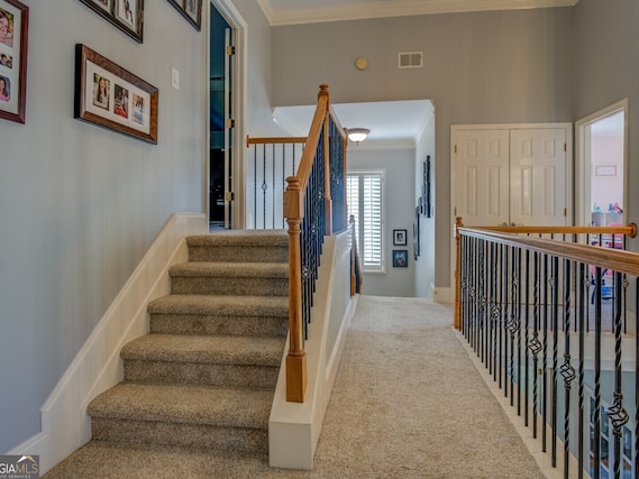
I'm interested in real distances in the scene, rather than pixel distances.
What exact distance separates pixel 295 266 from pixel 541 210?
3.88 meters

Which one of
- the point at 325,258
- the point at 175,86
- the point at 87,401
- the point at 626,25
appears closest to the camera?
the point at 87,401

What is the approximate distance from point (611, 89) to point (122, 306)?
4.49 m

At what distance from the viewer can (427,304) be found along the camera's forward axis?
14.9 feet

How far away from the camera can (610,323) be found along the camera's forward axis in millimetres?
3729

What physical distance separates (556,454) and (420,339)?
5.25ft

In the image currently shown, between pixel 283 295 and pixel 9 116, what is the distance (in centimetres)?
157

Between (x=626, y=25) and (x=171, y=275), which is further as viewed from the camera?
(x=626, y=25)

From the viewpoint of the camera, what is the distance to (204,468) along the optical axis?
5.42ft

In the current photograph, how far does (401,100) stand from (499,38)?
50.4 inches

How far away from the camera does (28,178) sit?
1617 mm

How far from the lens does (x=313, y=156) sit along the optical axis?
2.07 m

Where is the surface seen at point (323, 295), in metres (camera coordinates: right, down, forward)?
(0.03, 0.31, 2.16)

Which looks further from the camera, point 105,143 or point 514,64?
point 514,64

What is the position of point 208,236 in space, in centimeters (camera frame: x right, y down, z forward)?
(-80, -2, 286)

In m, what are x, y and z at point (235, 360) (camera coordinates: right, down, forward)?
(-0.43, 0.62, 2.02)

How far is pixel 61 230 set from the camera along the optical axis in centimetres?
179

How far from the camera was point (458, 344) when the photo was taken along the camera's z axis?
312cm

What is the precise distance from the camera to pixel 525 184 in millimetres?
4522

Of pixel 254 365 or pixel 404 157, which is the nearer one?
pixel 254 365

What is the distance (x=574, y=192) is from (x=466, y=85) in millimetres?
1729

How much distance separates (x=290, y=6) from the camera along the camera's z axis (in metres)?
4.70

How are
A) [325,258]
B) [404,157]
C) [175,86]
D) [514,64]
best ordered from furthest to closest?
[404,157] > [514,64] > [175,86] > [325,258]
